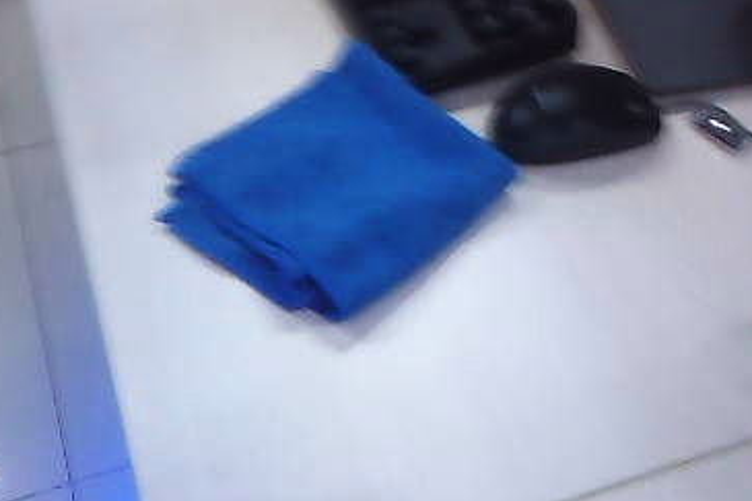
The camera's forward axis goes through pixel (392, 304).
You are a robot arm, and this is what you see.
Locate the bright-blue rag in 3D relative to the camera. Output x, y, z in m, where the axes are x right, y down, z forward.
(-0.035, -0.064, 0.550)
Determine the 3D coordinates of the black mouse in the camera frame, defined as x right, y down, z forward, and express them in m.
(0.106, -0.116, 0.569)
